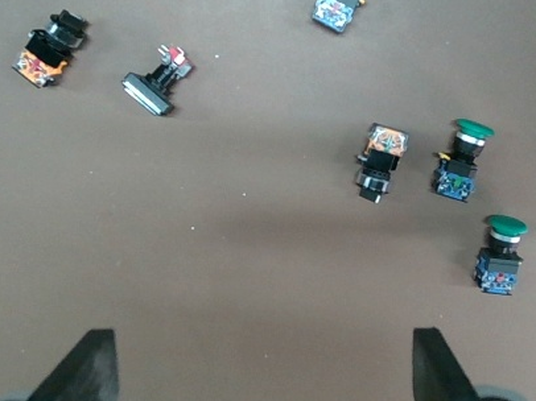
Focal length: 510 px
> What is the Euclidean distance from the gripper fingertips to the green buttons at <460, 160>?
about 39.6 cm
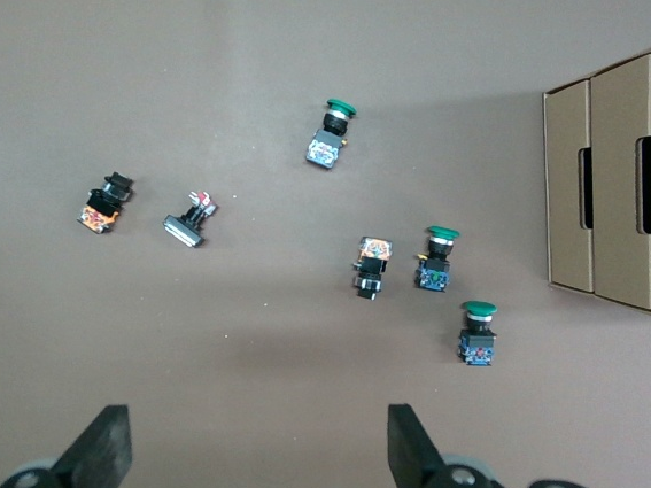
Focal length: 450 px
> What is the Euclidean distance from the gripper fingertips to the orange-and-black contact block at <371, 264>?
about 41.3 cm
